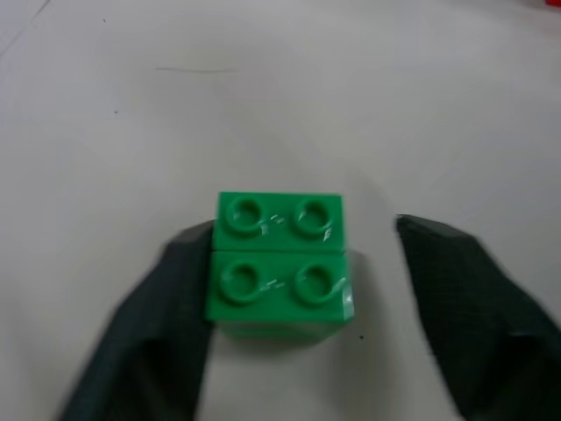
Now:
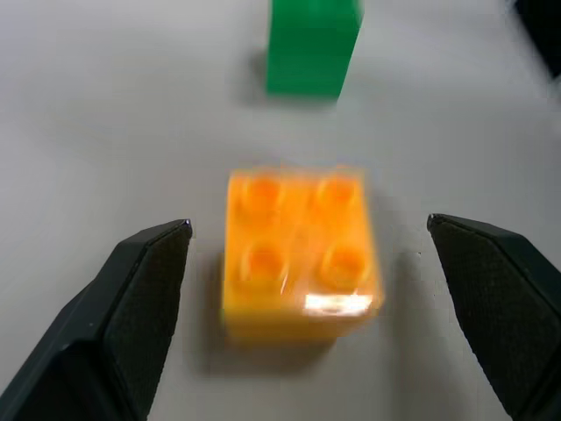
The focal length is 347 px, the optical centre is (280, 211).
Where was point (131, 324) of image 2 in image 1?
on the gripper
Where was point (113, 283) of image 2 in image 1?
on the gripper
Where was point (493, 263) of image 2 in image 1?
on the gripper
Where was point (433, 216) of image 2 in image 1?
on the gripper
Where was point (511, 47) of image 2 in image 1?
out of view
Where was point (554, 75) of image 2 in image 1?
out of view
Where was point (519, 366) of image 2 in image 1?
on the gripper
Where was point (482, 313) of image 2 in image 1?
on the gripper
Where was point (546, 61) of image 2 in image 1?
out of view
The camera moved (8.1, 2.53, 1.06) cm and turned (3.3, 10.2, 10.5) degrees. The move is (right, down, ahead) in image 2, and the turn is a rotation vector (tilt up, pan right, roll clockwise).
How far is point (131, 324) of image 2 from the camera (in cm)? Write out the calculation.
Match in image 1: it moves with the camera, so can't triangulate
Depth ≈ 6.2 cm
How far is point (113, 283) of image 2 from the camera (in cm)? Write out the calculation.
Match in image 1: it moves with the camera, so can't triangulate
Depth ≈ 6.3 cm
